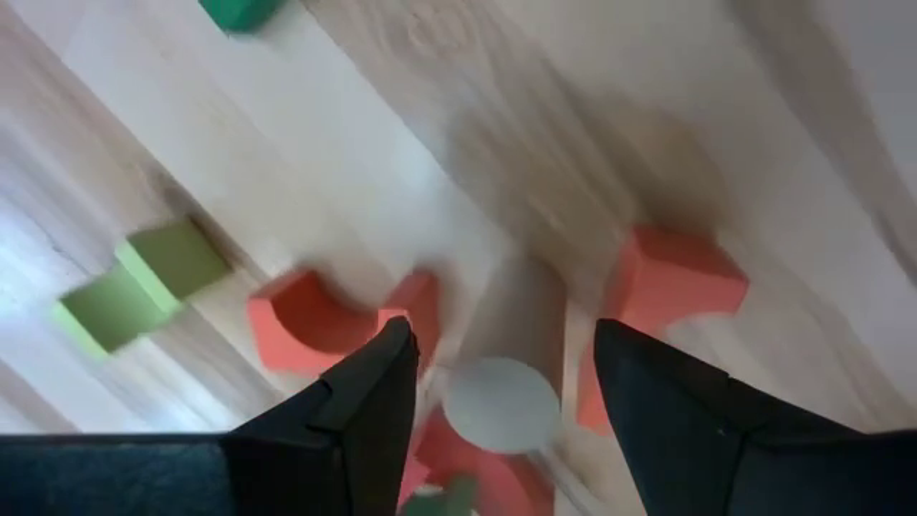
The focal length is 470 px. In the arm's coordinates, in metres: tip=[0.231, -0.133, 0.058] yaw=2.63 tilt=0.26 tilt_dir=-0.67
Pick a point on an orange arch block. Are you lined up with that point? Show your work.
Orange arch block: pixel (679, 280)
Going straight down, the gripper lands at: (514, 321)
Gap right in the picture: about 0.042 m
Gap up in the picture: about 0.009 m
Picture right, in the arm's axes = (cos(yaw), sin(yaw)) = (cos(2.63), sin(2.63)) = (-0.872, 0.490)
Picture up, in the arm's axes = (-sin(yaw), cos(yaw)) = (-0.490, -0.872)
Move = gap right * picture right + gap up * picture up = 0.042 * (-0.872, 0.490) + 0.009 * (-0.490, -0.872) = (-0.041, 0.013) m
Target = tip + move = (0.231, -0.133) + (-0.041, 0.013) = (0.190, -0.120) m
Distance to move = sqrt((-0.041)^2 + 0.013^2) = 0.043 m
Lined up (within 0.02 m)? 0.043 >= 0.02, so no
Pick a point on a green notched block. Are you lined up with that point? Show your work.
Green notched block: pixel (247, 20)
Going straight down, the gripper lands at: (514, 321)
Gap right in the picture: about -0.090 m
Gap up in the picture: about 0.081 m
Picture right, in the arm's axes = (cos(yaw), sin(yaw)) = (cos(2.63), sin(2.63)) = (-0.872, 0.490)
Picture up, in the arm's axes = (-sin(yaw), cos(yaw)) = (-0.490, -0.872)
Move = gap right * picture right + gap up * picture up = -0.090 * (-0.872, 0.490) + 0.081 * (-0.490, -0.872) = (0.039, -0.115) m
Target = tip + move = (0.231, -0.133) + (0.039, -0.115) = (0.270, -0.248) m
Distance to move = sqrt(0.039^2 + (-0.115)^2) = 0.121 m
Lined up (within 0.02 m)? 0.121 >= 0.02, so no
